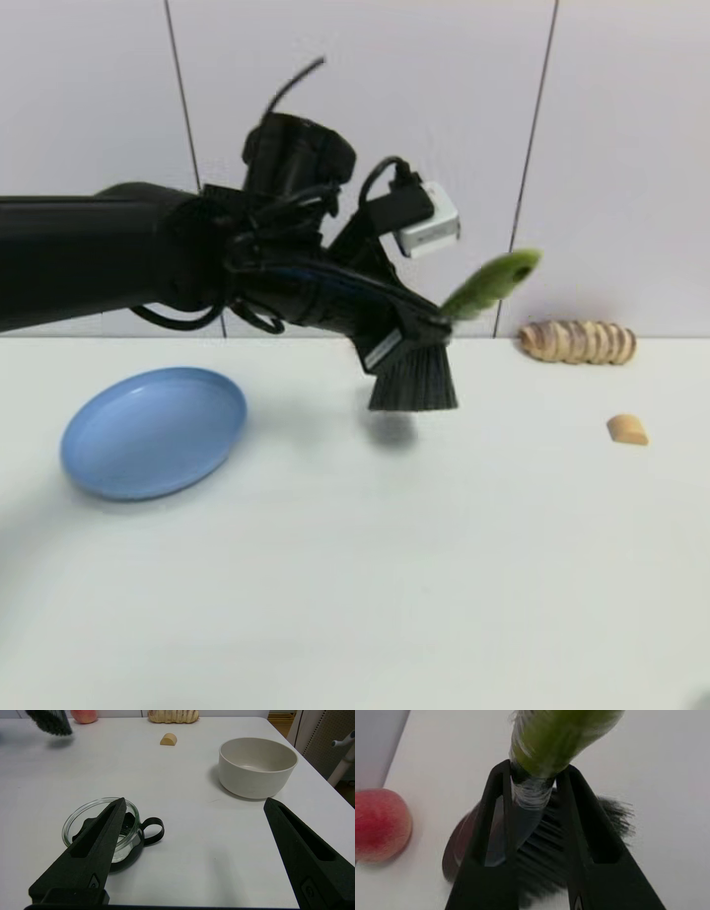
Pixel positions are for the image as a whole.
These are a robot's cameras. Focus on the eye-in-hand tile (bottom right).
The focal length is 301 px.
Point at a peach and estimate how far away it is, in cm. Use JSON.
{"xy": [369, 824], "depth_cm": 27.0}
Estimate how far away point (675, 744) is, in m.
0.270
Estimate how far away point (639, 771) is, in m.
0.274
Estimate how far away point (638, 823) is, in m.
0.261
